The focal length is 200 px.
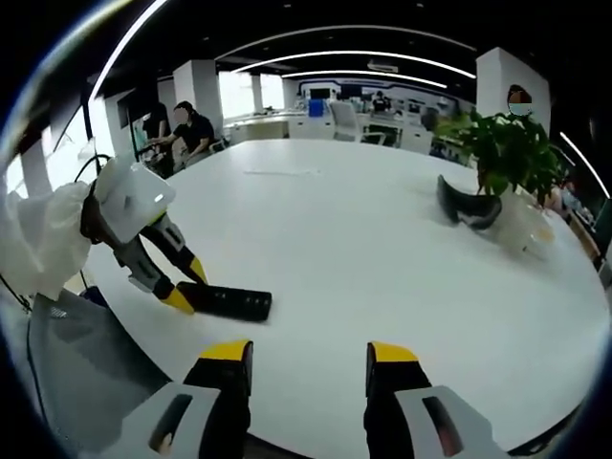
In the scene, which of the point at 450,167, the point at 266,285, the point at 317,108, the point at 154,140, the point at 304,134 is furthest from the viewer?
the point at 317,108

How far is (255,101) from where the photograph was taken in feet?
14.013

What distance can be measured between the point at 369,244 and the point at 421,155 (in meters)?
0.822

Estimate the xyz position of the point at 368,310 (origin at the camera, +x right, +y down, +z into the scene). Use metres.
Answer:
(0.074, 0.079, 0.229)

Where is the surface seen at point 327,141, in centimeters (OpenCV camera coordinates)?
(10.9, -56.6, 99.3)

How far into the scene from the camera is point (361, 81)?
3827mm

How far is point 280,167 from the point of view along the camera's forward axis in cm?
64.9

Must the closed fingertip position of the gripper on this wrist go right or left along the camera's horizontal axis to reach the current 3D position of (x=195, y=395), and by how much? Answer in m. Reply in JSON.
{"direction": "left", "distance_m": 0.052}

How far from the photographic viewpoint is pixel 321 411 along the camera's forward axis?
0.463 ft

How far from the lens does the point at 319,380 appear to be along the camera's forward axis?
168 millimetres

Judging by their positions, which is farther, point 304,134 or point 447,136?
point 304,134

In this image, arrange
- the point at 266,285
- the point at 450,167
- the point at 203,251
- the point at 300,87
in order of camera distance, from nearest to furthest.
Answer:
the point at 266,285 < the point at 203,251 < the point at 450,167 < the point at 300,87

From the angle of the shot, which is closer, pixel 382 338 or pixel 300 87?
pixel 382 338

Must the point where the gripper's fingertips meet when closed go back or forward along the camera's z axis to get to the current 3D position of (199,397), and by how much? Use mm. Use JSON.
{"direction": "back", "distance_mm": 79}

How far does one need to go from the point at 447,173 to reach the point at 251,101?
17.360ft

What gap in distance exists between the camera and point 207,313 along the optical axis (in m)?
0.231

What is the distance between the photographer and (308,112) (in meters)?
2.716

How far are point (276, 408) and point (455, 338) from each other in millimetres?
218

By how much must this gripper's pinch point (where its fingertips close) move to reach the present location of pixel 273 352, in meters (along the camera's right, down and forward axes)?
(-0.047, 0.060, 0.066)

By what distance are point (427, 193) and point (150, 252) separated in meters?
0.697

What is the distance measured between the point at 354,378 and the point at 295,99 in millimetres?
6440

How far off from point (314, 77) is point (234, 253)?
6.192m

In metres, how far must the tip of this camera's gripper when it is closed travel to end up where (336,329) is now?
0.096

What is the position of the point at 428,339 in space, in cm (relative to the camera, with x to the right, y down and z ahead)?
(14.2, 11.1, 18.6)

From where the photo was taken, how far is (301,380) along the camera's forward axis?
168 millimetres

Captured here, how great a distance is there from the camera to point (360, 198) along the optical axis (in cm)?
44.9

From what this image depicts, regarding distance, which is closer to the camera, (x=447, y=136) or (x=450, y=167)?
(x=447, y=136)
